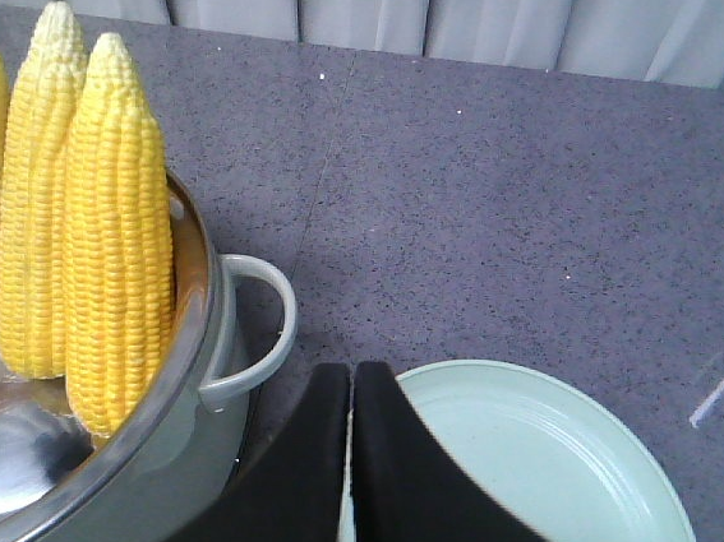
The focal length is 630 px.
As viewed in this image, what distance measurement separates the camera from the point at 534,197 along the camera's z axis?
1.679 ft

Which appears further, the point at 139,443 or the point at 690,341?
the point at 690,341

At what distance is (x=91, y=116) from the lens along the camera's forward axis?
0.871 feet

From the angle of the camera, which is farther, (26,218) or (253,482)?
(26,218)

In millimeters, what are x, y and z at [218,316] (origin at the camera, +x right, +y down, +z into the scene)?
(-63, 20, 281)

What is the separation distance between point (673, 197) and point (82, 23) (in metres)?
0.585

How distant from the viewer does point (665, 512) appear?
0.337 metres

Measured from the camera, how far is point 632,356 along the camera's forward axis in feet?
1.390

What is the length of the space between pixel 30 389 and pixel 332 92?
0.366 meters

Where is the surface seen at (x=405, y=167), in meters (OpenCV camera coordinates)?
(0.036, -0.087, 0.528)

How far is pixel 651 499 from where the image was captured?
13.47 inches

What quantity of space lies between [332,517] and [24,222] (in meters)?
0.279

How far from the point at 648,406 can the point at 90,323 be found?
0.328m

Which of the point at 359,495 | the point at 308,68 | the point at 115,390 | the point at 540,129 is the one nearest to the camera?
the point at 359,495

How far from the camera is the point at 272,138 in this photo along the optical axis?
544mm

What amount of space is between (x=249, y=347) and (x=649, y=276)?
29.0cm

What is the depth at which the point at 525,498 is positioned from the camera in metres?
0.355

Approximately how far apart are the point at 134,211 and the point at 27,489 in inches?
6.34

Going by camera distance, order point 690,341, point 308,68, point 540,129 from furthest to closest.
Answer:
point 308,68
point 540,129
point 690,341

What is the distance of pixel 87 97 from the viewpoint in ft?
0.877

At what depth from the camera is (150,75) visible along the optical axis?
592mm

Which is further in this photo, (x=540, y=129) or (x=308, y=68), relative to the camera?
(x=308, y=68)

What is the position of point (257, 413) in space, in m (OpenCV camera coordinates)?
(-0.064, 0.088, 0.391)
